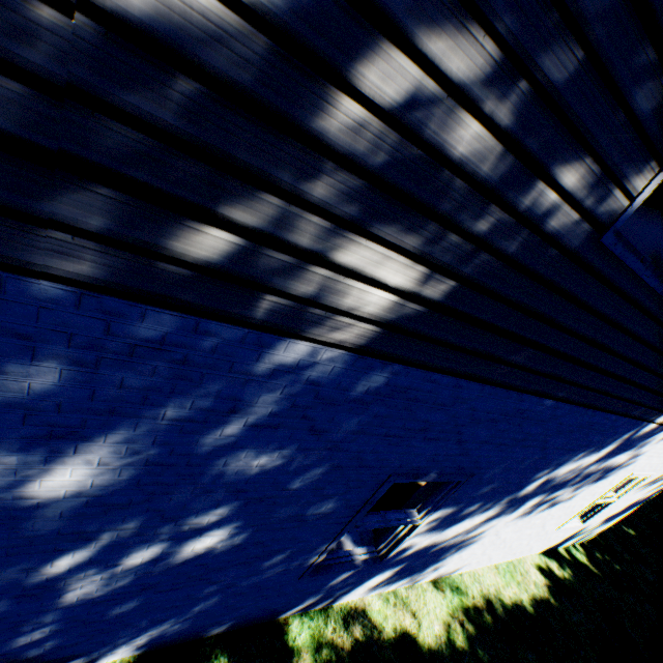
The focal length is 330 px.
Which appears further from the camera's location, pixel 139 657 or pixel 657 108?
pixel 139 657

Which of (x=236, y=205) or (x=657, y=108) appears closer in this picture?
(x=236, y=205)

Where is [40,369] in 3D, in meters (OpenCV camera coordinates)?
(-0.99, 0.13, 1.12)

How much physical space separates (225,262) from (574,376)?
2.62m

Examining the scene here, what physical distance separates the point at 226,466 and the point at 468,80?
1.93 metres

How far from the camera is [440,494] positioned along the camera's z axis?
3.09 meters

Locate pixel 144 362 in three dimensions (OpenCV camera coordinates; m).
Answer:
(-0.70, 0.11, 1.24)

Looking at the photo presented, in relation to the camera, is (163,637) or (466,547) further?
(466,547)

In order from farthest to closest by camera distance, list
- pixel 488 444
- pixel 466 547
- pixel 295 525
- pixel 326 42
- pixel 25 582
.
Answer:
pixel 466 547, pixel 488 444, pixel 295 525, pixel 25 582, pixel 326 42

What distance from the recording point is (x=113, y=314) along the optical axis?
1.09 meters

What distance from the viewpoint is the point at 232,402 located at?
4.92 ft

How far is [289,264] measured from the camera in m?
1.19

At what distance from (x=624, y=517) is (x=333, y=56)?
534 inches

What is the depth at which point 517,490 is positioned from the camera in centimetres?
368

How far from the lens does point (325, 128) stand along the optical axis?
0.98m

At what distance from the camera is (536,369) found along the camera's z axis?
87.4 inches

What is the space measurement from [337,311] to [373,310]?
0.17 meters

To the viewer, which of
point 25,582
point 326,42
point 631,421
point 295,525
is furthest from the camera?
point 631,421

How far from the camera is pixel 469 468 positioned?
2.86 meters

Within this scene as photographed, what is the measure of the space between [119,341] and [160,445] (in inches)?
23.9

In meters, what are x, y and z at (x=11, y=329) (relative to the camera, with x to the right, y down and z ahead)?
(-0.99, 0.00, 1.02)

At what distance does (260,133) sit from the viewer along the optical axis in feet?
3.05

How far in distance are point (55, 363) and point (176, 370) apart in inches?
14.8
